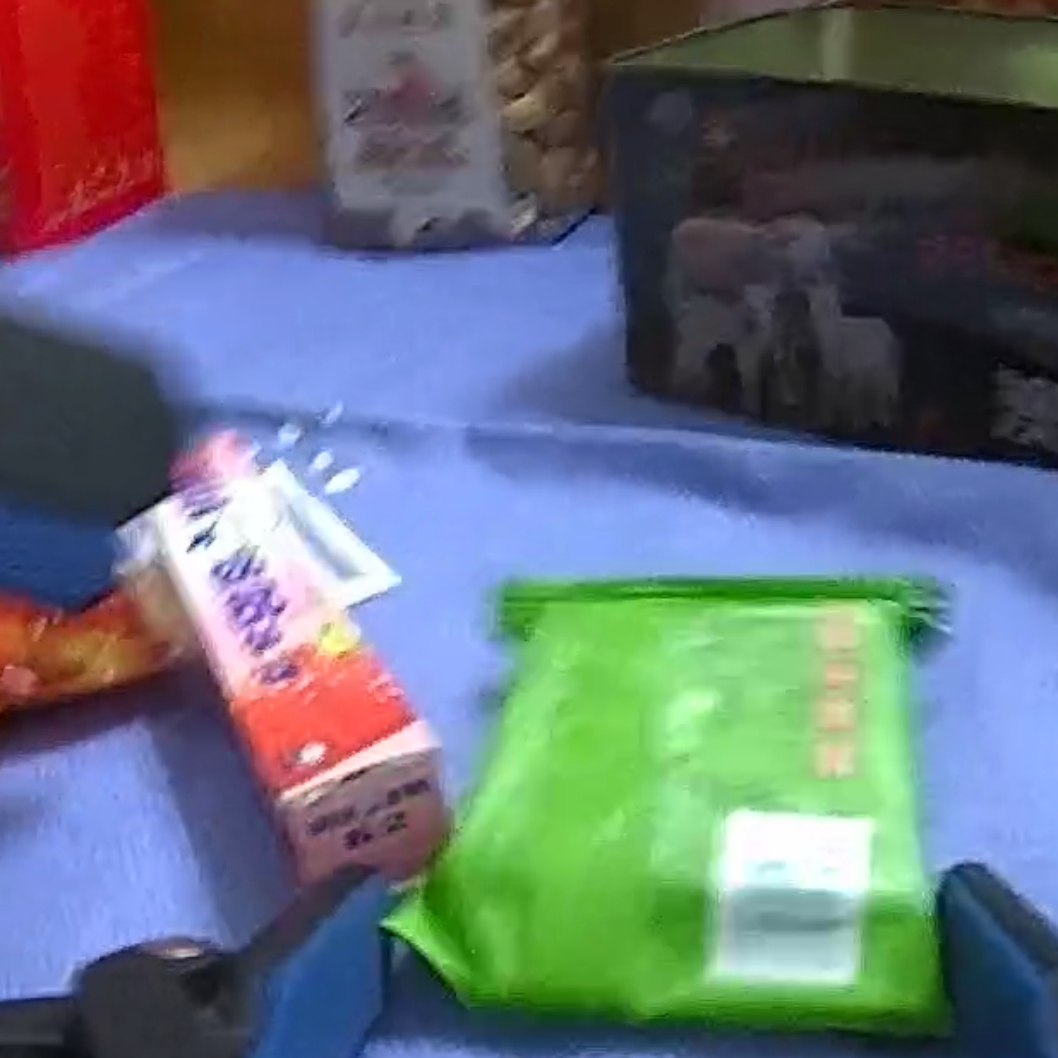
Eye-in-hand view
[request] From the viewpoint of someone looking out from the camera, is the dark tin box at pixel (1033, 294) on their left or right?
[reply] right
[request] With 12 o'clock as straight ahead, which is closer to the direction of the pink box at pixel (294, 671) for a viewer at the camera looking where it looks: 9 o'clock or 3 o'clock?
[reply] 9 o'clock
